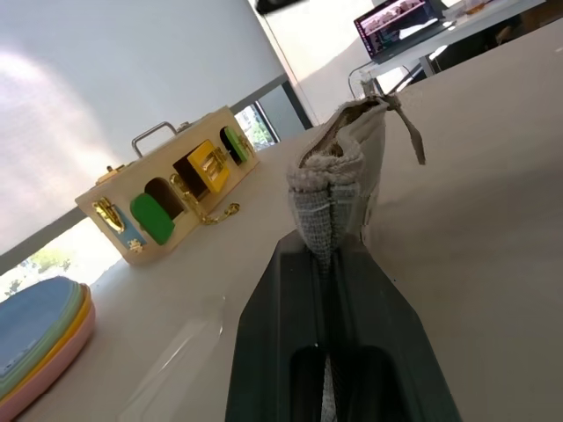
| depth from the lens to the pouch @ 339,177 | 7 cm |
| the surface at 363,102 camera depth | 13 cm |
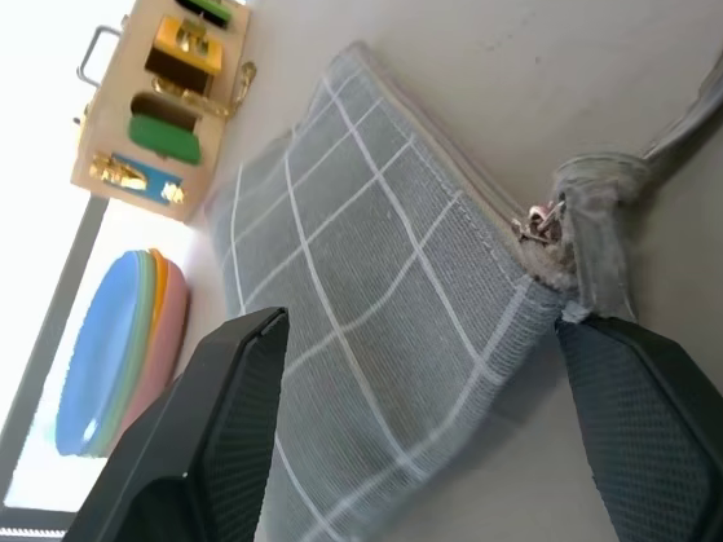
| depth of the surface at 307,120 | 25 cm |
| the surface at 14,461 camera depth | 66 cm |
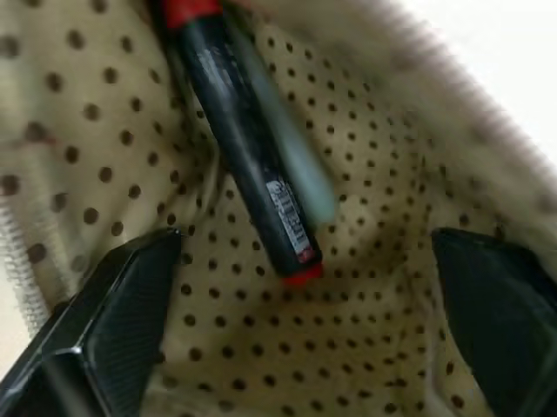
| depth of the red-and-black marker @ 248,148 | 11 cm |
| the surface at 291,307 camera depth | 13 cm |
